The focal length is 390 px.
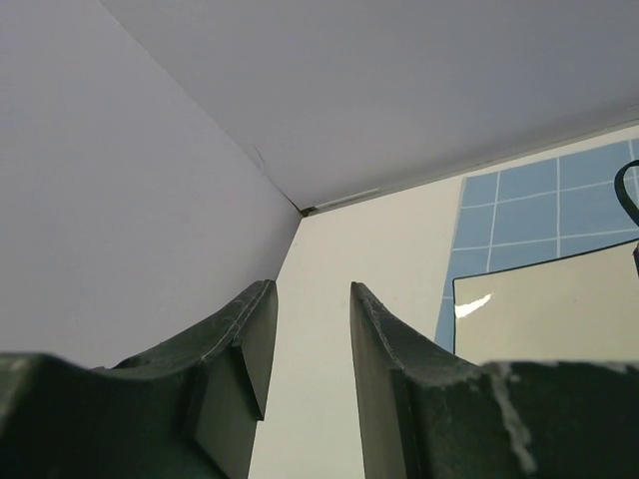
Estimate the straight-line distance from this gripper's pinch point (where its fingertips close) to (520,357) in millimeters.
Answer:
346

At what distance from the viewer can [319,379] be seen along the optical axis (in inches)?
22.11

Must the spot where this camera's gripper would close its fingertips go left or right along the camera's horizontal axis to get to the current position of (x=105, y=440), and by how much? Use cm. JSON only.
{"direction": "left", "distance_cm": 1.8}

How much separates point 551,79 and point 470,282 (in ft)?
1.027

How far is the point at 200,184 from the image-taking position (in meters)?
0.730

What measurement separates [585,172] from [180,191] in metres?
0.631

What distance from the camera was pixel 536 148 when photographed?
61.6 cm

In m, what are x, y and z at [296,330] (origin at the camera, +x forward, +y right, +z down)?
(0.661, -0.047, 0.148)

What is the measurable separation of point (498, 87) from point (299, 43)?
0.310m

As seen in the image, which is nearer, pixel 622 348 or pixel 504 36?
pixel 622 348

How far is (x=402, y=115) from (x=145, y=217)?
460 mm

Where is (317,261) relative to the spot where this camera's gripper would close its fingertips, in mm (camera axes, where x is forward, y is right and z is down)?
(604, -9, 20)

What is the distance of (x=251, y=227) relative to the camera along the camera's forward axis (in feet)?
2.654

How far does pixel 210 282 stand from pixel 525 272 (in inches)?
20.24

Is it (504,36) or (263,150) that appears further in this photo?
(263,150)

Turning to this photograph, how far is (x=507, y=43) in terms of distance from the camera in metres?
0.525

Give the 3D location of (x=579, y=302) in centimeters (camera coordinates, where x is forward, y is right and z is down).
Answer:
(40.3, 26.7, 6.2)

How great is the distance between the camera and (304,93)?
675mm

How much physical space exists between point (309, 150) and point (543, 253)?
46.6 cm

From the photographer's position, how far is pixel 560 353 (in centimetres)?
38.5

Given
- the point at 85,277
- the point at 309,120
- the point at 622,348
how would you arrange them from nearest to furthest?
the point at 622,348 → the point at 85,277 → the point at 309,120

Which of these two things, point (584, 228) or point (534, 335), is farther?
point (584, 228)

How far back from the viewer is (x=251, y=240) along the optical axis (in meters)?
0.803

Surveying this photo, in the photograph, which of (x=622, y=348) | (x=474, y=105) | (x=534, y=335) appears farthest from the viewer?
(x=474, y=105)

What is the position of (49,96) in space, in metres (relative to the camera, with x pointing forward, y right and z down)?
(0.553, -0.393, -0.211)

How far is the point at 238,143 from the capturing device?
810 mm

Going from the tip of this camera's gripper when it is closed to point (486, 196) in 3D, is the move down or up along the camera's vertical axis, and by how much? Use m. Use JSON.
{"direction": "up", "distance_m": 0.089}
